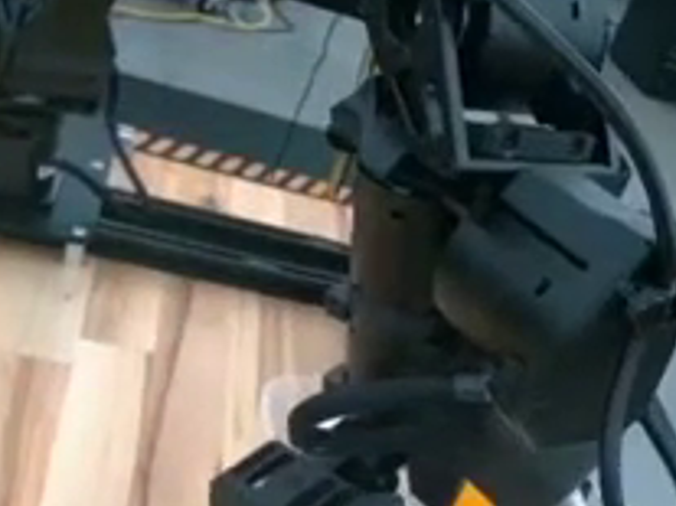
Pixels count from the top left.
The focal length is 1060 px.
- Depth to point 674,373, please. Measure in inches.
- Roughly 109.5in
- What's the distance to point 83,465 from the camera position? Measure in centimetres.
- Roughly 58.1cm
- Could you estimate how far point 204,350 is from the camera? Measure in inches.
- Roughly 27.7in
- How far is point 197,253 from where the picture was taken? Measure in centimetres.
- Roughly 78.2cm
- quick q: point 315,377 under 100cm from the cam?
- Yes
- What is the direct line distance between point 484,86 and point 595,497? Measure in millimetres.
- Roughly 317mm
